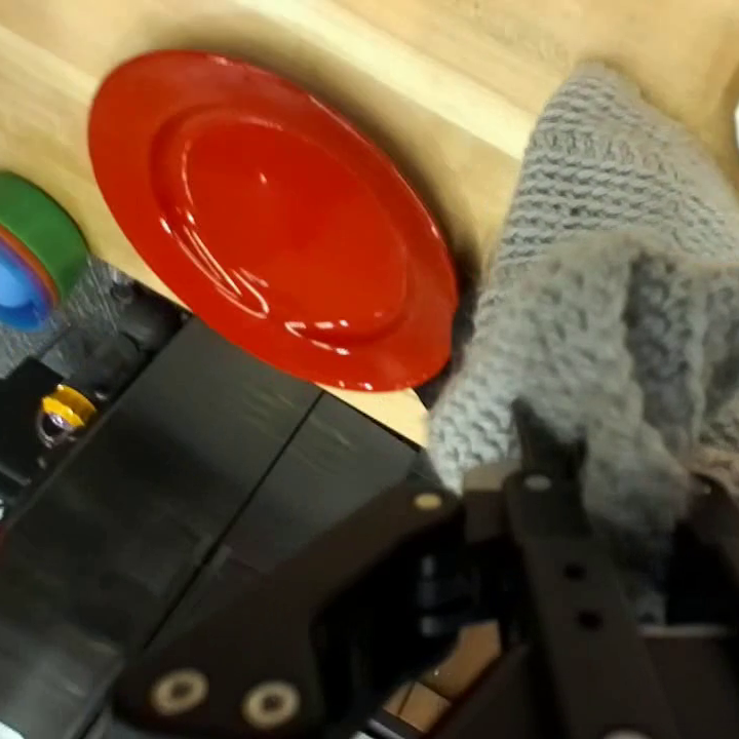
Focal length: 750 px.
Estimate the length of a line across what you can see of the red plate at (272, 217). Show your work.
Physical size ≈ 24.1 cm
Opposite edges: (114, 71), (437, 370)
Size in the image = sqrt((437 - 114)^2 + (370 - 71)^2) = 440 px
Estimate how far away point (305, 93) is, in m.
0.357
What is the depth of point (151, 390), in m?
2.354
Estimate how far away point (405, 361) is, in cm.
47.9
